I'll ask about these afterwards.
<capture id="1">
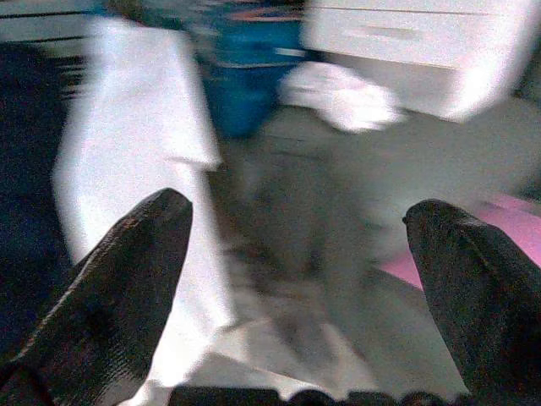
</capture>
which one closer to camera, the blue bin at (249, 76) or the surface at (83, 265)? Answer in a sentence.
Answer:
Of the blue bin at (249, 76) and the surface at (83, 265), the lower depth value goes to the surface at (83, 265).
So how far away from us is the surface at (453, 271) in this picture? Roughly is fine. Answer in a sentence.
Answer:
In camera coordinates, the surface at (453, 271) has a depth of 0.08 metres.
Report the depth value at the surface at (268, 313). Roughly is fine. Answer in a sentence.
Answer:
From the viewpoint of this photo, the surface at (268, 313) is 1.00 metres away.
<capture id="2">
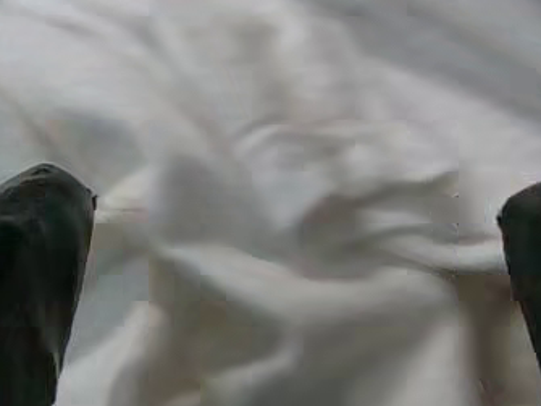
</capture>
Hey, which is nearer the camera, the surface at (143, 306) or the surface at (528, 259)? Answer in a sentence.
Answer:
Between the surface at (528, 259) and the surface at (143, 306), the nearer to the camera turns out to be the surface at (528, 259).
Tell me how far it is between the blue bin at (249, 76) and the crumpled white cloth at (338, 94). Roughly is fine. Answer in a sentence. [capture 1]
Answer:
In the real scene, the blue bin at (249, 76) and the crumpled white cloth at (338, 94) are separated by 0.26 metres, point to point.
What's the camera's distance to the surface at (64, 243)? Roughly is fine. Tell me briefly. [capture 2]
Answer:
The depth of the surface at (64, 243) is 0.09 metres.
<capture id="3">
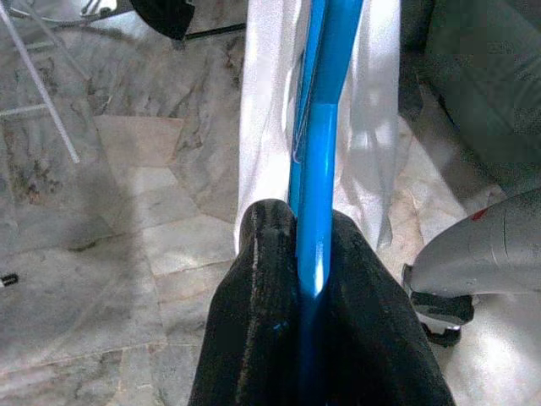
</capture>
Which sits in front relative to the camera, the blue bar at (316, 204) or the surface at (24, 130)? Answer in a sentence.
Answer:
In the depth comparison of the blue bar at (316, 204) and the surface at (24, 130), the closer one is the blue bar at (316, 204).
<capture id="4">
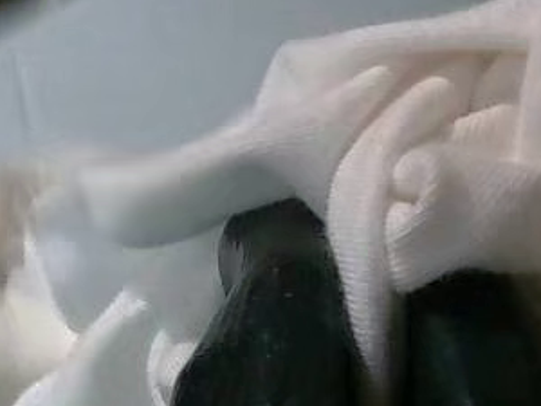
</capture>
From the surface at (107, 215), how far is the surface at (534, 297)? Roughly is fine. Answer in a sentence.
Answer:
In the real scene, the surface at (107, 215) and the surface at (534, 297) are separated by 0.05 metres, point to point.
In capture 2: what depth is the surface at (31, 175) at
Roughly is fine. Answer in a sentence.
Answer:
Seen from the camera, the surface at (31, 175) lies at a depth of 0.09 metres.
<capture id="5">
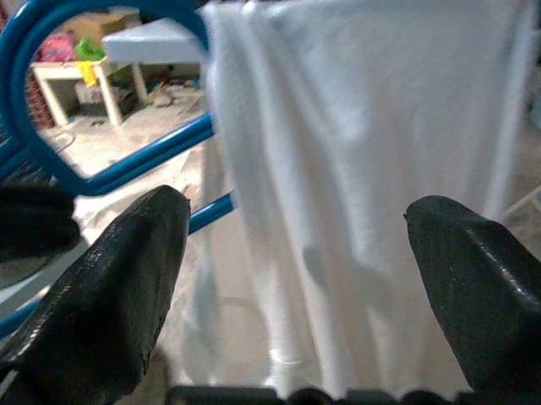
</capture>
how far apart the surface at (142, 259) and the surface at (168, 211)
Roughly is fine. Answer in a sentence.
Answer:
Measured point to point, the surface at (142, 259) and the surface at (168, 211) are 0.02 metres apart.
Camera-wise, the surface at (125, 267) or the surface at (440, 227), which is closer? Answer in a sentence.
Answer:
Between the surface at (125, 267) and the surface at (440, 227), the one that comes first in depth is the surface at (125, 267).
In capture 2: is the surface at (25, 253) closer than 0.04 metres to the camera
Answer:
No.
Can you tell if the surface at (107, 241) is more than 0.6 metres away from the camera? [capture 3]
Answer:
Yes.
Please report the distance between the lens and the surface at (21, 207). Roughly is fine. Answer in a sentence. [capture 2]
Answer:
Relative to the camera, the surface at (21, 207) sits at a depth of 0.08 metres.
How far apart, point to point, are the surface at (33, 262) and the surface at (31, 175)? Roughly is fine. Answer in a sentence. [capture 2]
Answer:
From the surface at (33, 262) to the surface at (31, 175) it is 0.02 metres.
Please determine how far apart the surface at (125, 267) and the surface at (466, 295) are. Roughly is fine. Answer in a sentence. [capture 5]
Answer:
Going straight from the surface at (125, 267) to the surface at (466, 295) covers 0.07 metres.
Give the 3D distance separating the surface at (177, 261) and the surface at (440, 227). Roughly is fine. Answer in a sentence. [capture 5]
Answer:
The estimated distance from the surface at (440, 227) to the surface at (177, 261) is 0.07 metres.
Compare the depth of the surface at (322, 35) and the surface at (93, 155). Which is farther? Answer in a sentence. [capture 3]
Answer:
Out of the surface at (322, 35) and the surface at (93, 155), the one further from the camera is the surface at (93, 155).
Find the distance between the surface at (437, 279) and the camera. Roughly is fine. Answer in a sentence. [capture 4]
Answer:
The distance from the camera to the surface at (437, 279) is 0.07 metres.
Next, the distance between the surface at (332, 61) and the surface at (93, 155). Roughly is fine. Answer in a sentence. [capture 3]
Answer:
Going straight from the surface at (332, 61) to the surface at (93, 155) covers 1.16 metres.
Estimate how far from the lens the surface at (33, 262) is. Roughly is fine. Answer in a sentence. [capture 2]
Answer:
As far as I can tell, the surface at (33, 262) is 0.08 metres from the camera.
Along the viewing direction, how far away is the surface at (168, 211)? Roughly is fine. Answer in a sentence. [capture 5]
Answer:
The camera is separated from the surface at (168, 211) by 0.08 metres.
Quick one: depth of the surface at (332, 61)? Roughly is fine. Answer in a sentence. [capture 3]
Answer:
The camera sees the surface at (332, 61) at a depth of 0.07 metres.
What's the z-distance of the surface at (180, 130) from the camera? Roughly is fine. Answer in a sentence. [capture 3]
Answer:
As far as I can tell, the surface at (180, 130) is 1.12 metres from the camera.
